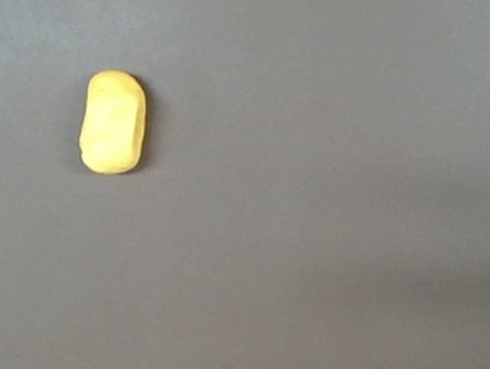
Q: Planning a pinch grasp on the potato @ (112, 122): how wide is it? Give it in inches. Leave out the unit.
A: 2.2
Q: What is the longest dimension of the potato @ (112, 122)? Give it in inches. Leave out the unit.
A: 3.5
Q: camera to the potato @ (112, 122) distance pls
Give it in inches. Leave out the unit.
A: 22.7
